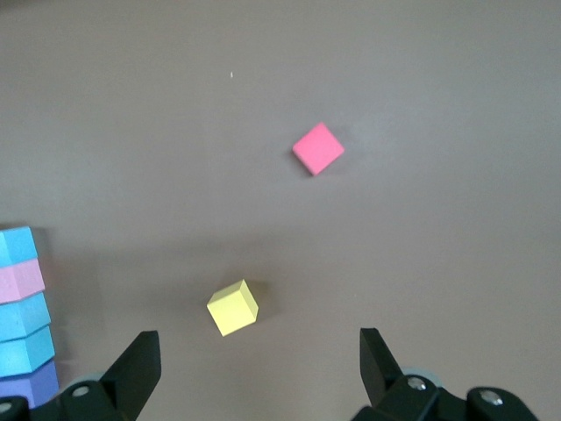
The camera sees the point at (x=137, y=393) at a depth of 4.9 inches.
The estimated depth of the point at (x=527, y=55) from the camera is 22.2 inches.
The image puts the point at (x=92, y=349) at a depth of 25.2 inches.
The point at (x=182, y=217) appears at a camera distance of 24.0 inches.
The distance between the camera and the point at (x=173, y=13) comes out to 22.8 inches.
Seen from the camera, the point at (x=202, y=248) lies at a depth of 24.2 inches.
